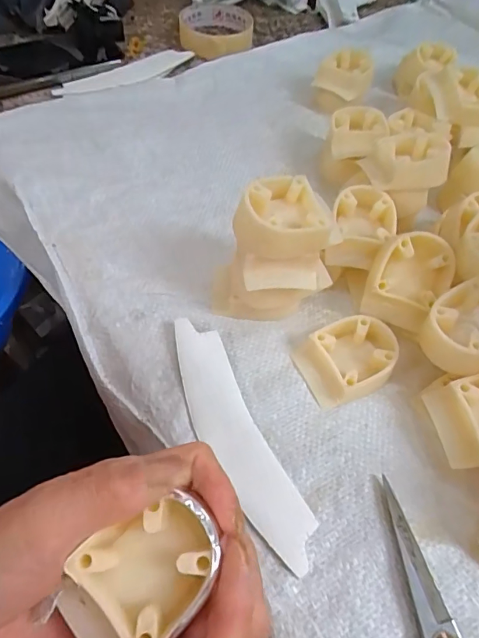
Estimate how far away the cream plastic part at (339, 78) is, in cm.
45.3
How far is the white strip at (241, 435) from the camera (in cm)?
25.6
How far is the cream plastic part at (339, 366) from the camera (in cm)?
28.0
